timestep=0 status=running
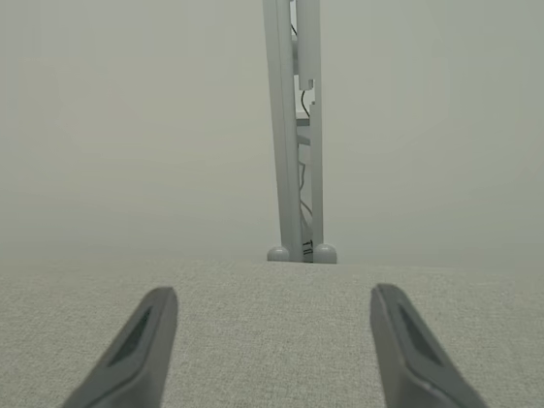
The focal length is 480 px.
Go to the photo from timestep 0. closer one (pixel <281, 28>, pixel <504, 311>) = pixel <504, 311>
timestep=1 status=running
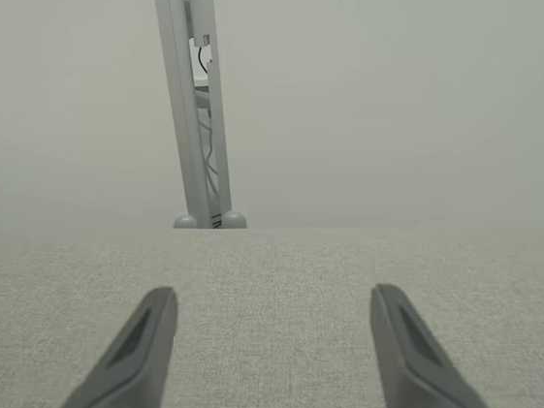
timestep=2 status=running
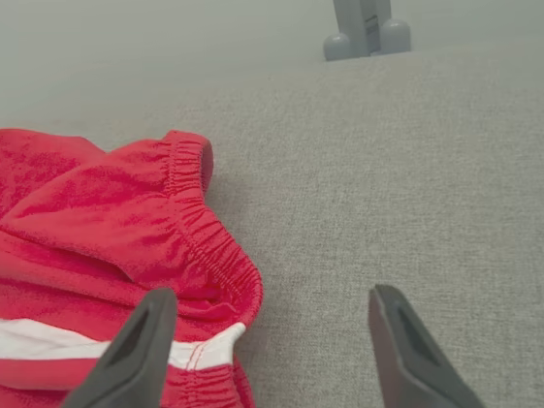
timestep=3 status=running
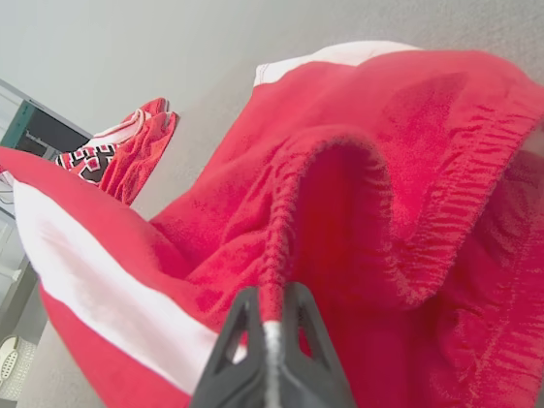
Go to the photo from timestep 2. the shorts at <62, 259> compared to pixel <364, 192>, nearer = shorts at <62, 259>
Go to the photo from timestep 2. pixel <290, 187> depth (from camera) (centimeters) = 27.7
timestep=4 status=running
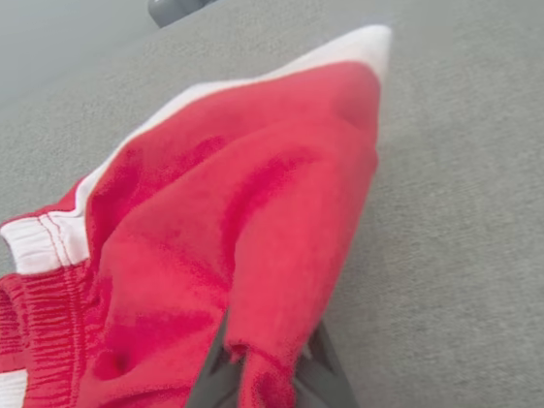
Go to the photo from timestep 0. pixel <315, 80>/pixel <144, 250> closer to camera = pixel <315, 80>
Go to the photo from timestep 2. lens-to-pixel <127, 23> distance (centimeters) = 69.8
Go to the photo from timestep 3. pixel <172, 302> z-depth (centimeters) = 12.7
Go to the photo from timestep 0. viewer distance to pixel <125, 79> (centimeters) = 71.6
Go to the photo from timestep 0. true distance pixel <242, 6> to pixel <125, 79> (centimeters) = 20.7
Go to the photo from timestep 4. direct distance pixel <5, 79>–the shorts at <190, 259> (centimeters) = 69.2
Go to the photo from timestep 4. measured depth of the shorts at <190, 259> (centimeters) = 11.4
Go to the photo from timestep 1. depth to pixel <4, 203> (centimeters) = 74.8
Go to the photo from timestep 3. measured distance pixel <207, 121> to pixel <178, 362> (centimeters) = 38.4
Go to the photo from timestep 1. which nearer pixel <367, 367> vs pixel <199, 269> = pixel <367, 367>
